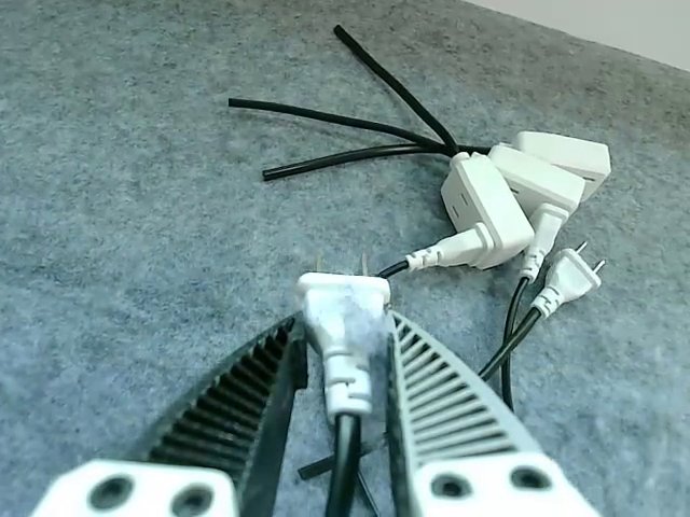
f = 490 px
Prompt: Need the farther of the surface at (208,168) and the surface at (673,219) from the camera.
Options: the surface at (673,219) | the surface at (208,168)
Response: the surface at (673,219)

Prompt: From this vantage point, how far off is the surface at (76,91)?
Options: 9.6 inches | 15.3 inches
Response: 9.6 inches

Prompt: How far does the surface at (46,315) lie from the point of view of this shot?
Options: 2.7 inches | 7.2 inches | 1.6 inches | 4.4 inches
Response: 7.2 inches

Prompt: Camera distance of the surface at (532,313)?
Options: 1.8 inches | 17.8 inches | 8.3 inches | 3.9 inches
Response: 8.3 inches

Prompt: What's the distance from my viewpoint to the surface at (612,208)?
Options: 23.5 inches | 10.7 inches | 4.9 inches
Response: 10.7 inches

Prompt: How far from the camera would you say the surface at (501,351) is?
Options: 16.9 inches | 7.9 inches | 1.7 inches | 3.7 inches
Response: 7.9 inches

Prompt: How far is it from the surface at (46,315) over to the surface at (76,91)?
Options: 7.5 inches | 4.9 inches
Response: 4.9 inches

